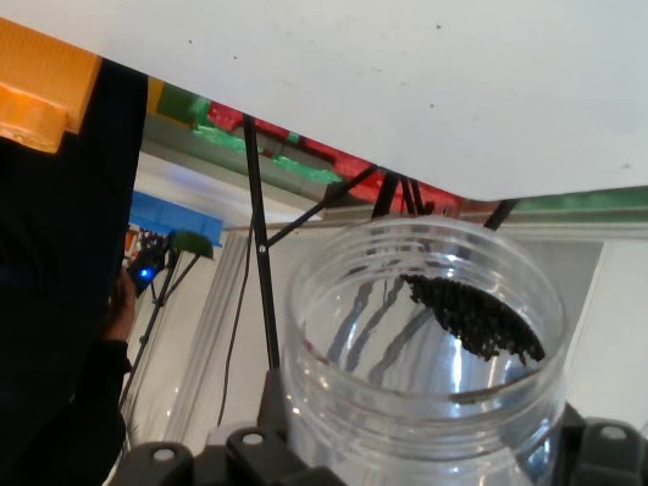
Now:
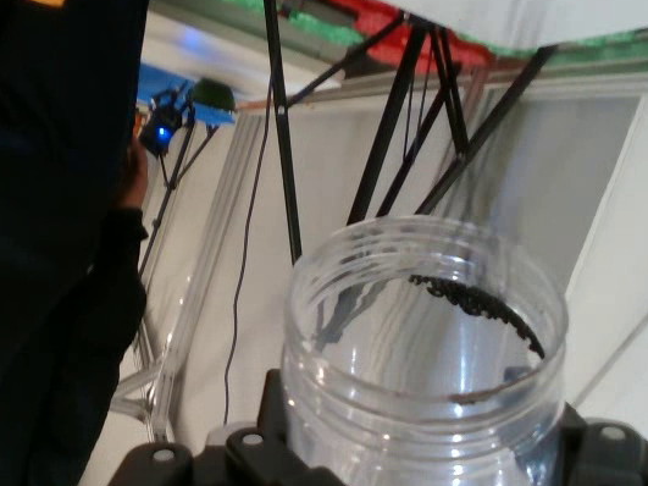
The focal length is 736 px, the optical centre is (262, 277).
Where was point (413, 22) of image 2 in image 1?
[386, 170]
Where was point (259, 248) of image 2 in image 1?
[245, 367]
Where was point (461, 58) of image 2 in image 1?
[433, 199]
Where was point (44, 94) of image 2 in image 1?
[35, 234]
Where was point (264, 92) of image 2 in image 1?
[247, 221]
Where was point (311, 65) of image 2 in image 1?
[292, 200]
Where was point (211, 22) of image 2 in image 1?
[199, 161]
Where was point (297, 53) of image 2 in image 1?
[279, 189]
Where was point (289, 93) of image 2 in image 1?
[272, 227]
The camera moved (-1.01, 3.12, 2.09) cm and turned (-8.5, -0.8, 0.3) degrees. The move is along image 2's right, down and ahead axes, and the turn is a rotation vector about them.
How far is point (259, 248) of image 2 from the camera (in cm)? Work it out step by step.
In image 1: (245, 367)
Lens distortion: small
With the camera's turn undone = (245, 367) rotated by (8.5, 0.8, -0.3) degrees = (256, 257)
Shift in y = 257 - 248 = 9 px, too small to triangulate
Depth ≈ 233.9 cm
